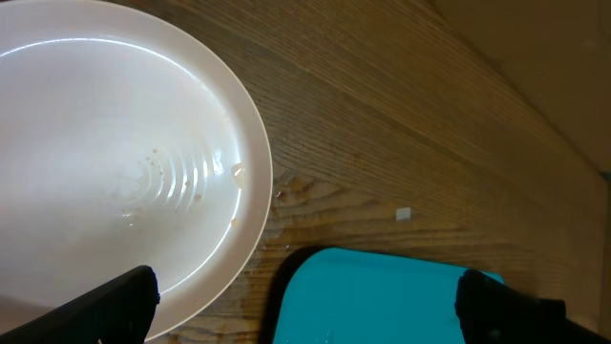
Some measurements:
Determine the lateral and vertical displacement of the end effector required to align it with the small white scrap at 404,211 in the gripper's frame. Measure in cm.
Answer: Right 11.1 cm, then down 12.3 cm
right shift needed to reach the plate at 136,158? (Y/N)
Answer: N
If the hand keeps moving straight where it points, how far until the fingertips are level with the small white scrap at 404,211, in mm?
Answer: About 228 mm
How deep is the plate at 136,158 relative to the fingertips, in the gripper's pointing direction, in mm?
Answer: About 107 mm
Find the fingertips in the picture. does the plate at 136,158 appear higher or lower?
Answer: Higher
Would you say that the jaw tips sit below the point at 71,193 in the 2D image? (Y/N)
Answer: Y
